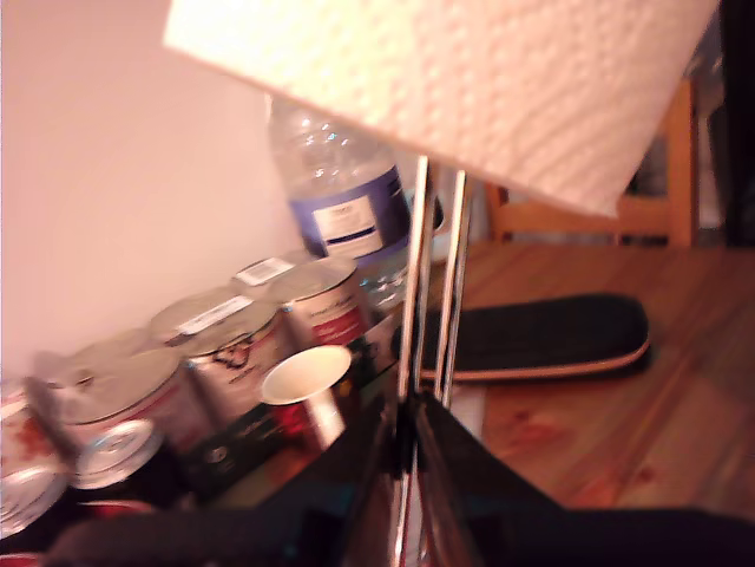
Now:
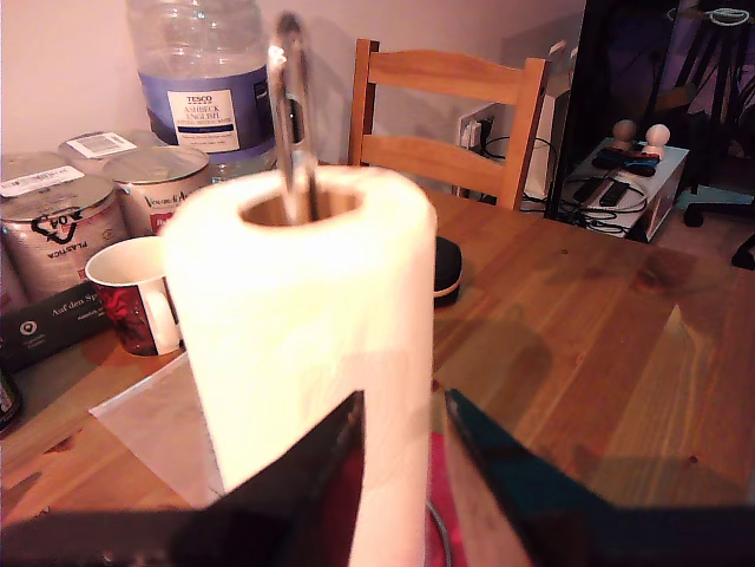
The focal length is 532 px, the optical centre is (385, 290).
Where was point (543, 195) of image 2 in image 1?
[718, 222]
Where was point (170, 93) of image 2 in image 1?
[316, 212]
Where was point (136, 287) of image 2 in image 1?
[307, 401]
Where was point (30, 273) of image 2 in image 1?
[216, 401]
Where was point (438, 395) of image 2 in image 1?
[655, 485]
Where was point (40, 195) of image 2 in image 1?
[218, 327]
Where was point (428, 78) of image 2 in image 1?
hidden
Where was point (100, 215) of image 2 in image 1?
[269, 336]
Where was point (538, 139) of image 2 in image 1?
[701, 166]
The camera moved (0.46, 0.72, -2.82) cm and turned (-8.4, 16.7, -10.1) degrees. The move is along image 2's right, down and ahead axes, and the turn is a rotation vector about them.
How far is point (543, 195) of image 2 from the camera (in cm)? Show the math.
Same point in image 1: (718, 222)
Lens distortion: small
Corrected for the turn = (718, 222) rotated by (8.4, -16.7, 10.1) degrees = (548, 196)
Shift in x = 548 - 543 = 5 px, too small to triangulate
Depth: about 143.5 cm
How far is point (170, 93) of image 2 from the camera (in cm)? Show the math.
Same point in image 1: (316, 212)
Lens distortion: small
Corrected for the turn = (316, 212) rotated by (8.4, -16.7, 10.1) degrees = (167, 92)
Shift in x = 167 - 170 = -3 px, too small to triangulate
Depth: about 62.2 cm
